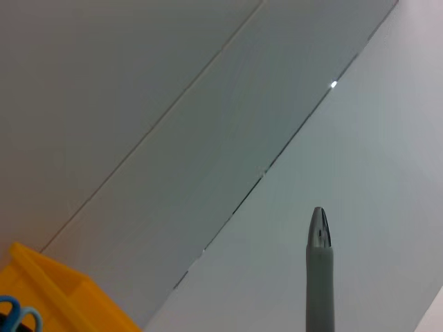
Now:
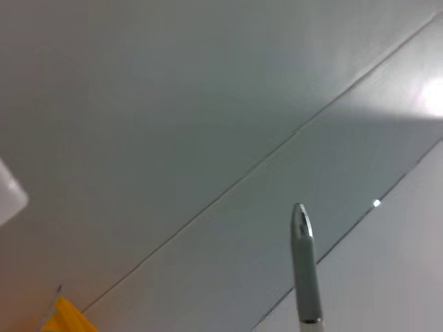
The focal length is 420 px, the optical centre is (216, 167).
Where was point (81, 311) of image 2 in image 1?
[40, 248]
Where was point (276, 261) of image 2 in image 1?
[238, 160]
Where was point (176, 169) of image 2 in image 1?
[114, 84]
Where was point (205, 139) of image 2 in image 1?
[141, 43]
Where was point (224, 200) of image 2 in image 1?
[175, 110]
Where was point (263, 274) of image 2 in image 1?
[226, 175]
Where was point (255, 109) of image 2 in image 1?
out of view
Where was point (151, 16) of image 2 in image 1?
out of view
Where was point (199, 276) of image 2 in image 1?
[160, 190]
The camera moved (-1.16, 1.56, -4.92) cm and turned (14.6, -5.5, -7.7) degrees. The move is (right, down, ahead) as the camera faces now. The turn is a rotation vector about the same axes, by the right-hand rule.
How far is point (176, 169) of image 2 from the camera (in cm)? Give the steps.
Same point in image 1: (114, 84)
Lens distortion: small
Corrected for the turn = (114, 84) rotated by (-14.6, 5.5, 7.7) degrees = (162, 183)
Shift in x = 162 - 176 = -14 px
Pixels from centre = 162 - 216 = -54 px
Depth = (focal length * move right - pixels from centre * move ahead) / shift = (420 * (-1.16) - (-54) * (-4.92)) / (-14) = (-487.2 - 265.68) / (-14) = -752.88 / (-14) = 53.8 cm
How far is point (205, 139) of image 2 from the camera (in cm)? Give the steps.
Same point in image 1: (141, 43)
Lens distortion: small
Corrected for the turn = (141, 43) rotated by (-14.6, 5.5, 7.7) degrees = (194, 148)
Shift in x = 194 - 205 = -11 px
Pixels from centre = 194 - 216 = -22 px
Depth = (focal length * move right - pixels from centre * move ahead) / shift = (420 * (-1.16) - (-22) * (-4.92)) / (-11) = (-487.2 - 108.24) / (-11) = -595.44 / (-11) = 54.1 cm
